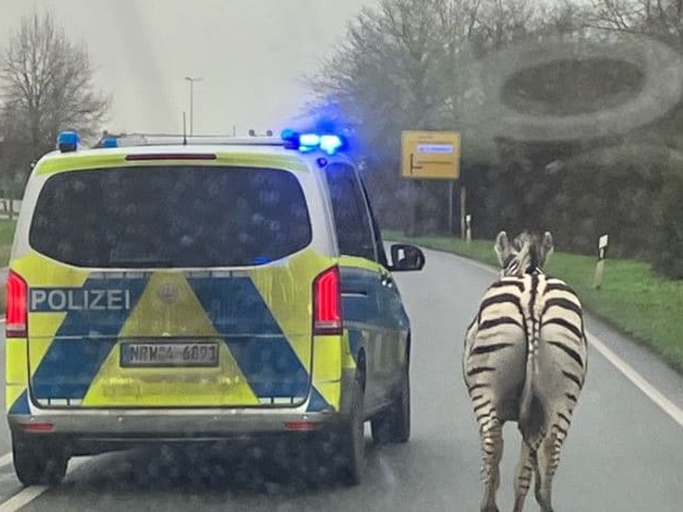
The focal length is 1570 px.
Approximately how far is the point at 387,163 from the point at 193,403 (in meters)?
44.0

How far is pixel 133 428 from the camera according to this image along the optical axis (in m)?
7.81

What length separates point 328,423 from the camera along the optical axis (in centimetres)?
793

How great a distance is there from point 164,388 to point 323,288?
94cm

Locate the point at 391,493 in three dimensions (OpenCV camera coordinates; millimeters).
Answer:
(264, 1262, 8327)

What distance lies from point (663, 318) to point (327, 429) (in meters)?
12.2

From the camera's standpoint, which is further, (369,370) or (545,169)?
(545,169)

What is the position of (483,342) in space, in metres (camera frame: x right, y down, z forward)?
(0.58, 0.35, 6.38)

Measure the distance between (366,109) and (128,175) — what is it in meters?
40.3

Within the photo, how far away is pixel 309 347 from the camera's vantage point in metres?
7.87

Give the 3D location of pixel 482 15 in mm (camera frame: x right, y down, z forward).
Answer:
(4280, -7287, 47492)

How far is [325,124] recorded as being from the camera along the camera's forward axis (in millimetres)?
9078

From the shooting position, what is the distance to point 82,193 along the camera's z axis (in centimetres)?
806

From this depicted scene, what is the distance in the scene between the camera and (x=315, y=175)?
8.19 m

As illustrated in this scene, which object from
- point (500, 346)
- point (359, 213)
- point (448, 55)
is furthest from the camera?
point (448, 55)

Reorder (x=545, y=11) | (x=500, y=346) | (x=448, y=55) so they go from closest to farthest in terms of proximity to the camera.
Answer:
(x=500, y=346) < (x=545, y=11) < (x=448, y=55)

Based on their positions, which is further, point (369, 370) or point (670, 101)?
point (670, 101)

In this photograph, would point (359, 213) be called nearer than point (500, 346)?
No

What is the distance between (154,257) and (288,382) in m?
0.92

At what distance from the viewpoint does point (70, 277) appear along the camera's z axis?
7875 mm

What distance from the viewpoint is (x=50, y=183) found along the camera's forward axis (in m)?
8.11

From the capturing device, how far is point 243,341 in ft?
25.7

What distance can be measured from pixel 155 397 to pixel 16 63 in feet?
49.6
